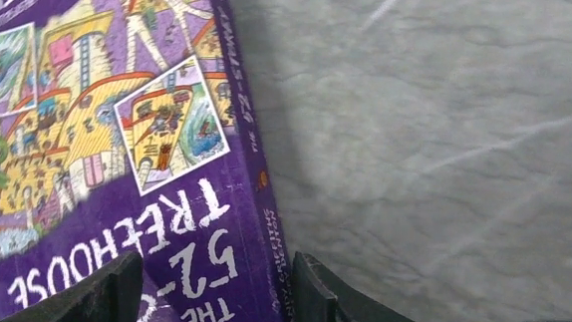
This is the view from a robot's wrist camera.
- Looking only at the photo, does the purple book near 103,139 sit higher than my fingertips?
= yep
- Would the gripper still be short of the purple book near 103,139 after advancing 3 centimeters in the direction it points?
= yep
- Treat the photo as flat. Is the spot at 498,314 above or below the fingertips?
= below
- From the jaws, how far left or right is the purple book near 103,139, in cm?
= 4 left
